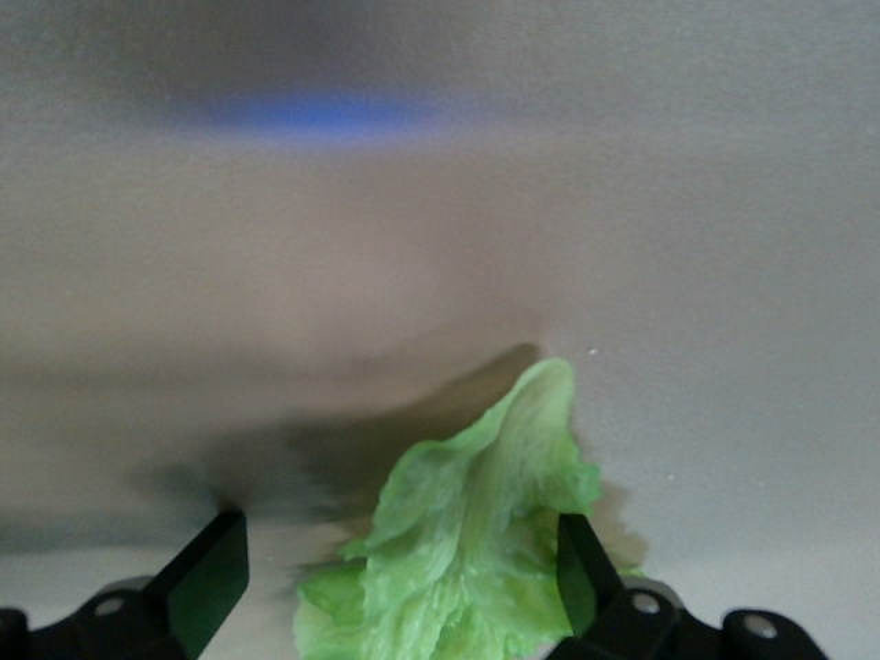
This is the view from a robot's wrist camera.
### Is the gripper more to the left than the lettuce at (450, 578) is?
yes

